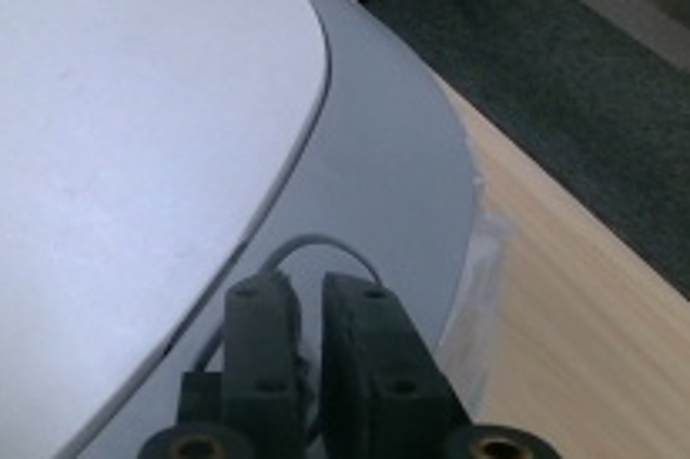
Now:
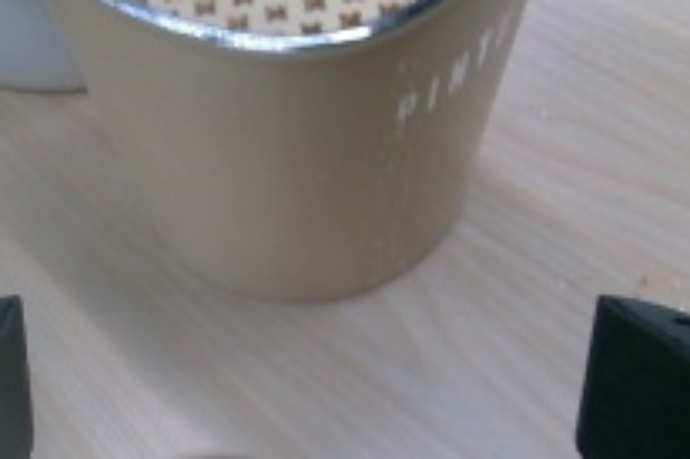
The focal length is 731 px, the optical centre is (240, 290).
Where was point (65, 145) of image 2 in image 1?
out of view
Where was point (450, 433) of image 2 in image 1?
out of view
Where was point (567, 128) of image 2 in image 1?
out of view
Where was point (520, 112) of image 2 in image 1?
out of view
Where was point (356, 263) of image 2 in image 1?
out of view
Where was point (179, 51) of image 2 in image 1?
out of view
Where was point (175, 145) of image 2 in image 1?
out of view
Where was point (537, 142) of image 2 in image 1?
out of view
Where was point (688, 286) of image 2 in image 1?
out of view
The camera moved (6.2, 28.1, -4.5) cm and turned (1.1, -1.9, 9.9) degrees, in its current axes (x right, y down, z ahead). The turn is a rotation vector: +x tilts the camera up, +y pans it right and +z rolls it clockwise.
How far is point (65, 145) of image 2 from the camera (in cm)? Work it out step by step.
Same point in image 1: out of view, so can't triangulate
Estimated depth: about 33.0 cm
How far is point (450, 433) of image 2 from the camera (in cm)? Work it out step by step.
Same point in image 1: out of view, so can't triangulate
Estimated depth: about 24.1 cm
